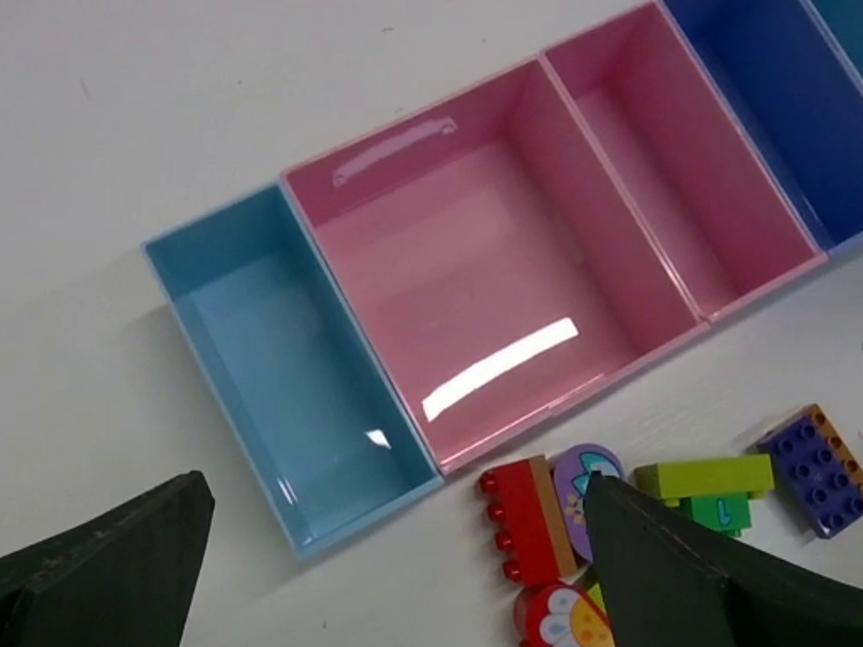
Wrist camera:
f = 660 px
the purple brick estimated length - 6.2 centimetres
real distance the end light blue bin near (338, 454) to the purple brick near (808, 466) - 26.2 centimetres
